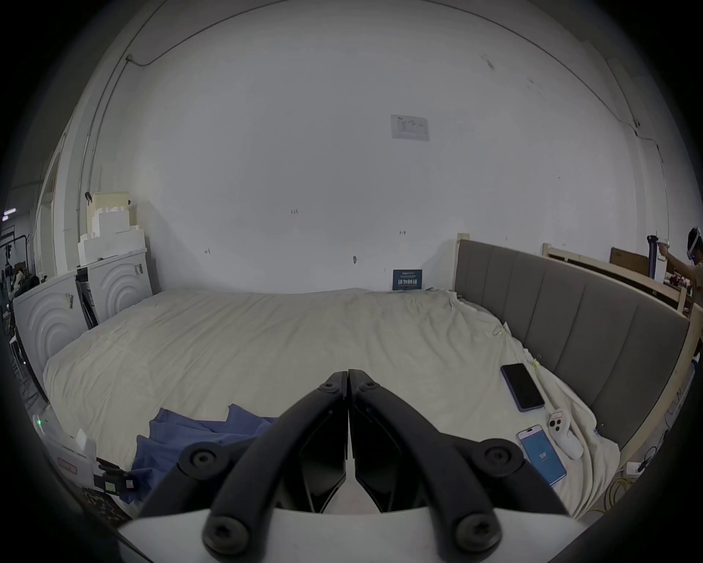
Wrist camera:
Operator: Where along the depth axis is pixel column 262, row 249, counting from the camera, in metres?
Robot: About 1.165 m
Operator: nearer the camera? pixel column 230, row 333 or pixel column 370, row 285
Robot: Pixel column 230, row 333
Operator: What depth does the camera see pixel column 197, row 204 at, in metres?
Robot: About 1.082 m
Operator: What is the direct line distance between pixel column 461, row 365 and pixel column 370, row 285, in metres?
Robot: About 0.780 m
